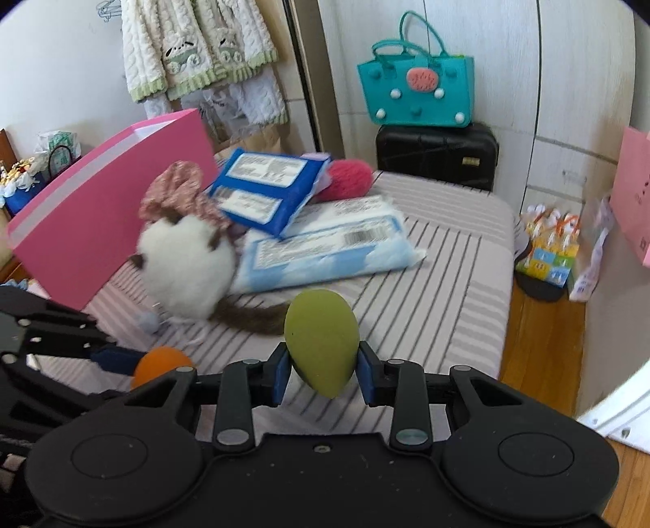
Which side of the red fluffy ball is the orange sponge @ (161, 360) on in the image, left or right? left
To drag the green egg-shaped sponge @ (321, 327) across to the red fluffy ball, does it go up or down in the image? up
The green egg-shaped sponge @ (321, 327) is fixed. To meet it, should the red fluffy ball go farther from the camera or closer to the camera? Reply with one of those two words. closer
To land on the orange sponge @ (161, 360), should the pink box @ (80, 228) move up or down on screen? down
Seen from the wrist camera, is moving the pink box @ (80, 228) toward the green egg-shaped sponge @ (321, 327) a move to the right or to the left? right
